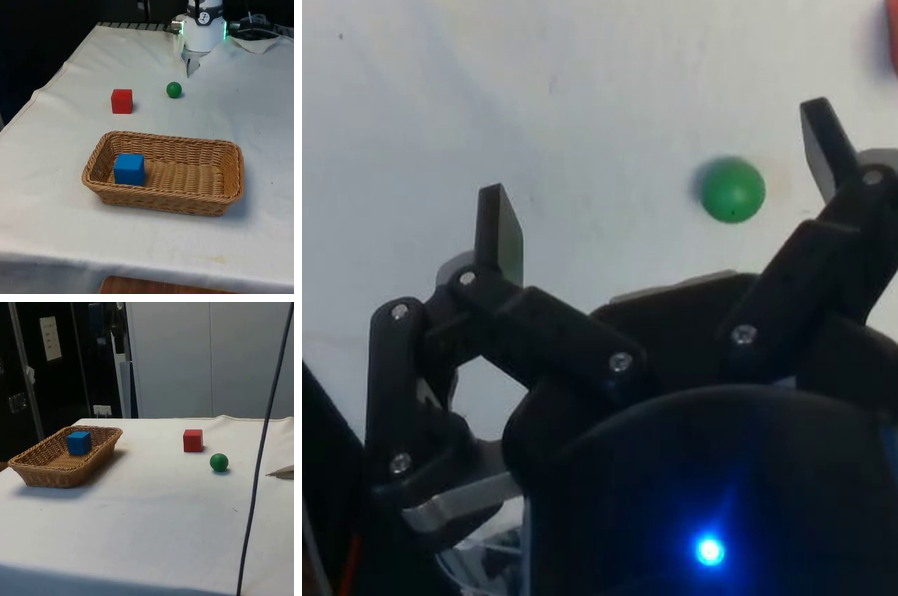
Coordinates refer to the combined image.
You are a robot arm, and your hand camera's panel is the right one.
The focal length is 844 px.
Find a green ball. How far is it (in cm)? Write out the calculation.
Location: (732, 189)
Opposite edges: (706, 211), (752, 165)
Size in pixels = sqrt((752 - 706)^2 + (211 - 165)^2) = 65 px
Actual size: about 4.3 cm
Distance from the camera = focal length * actual size / size in pixels = 844 * 4.3 / 65 = 55.8 cm
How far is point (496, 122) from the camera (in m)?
0.581
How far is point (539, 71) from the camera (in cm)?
55.2
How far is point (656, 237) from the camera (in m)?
0.644
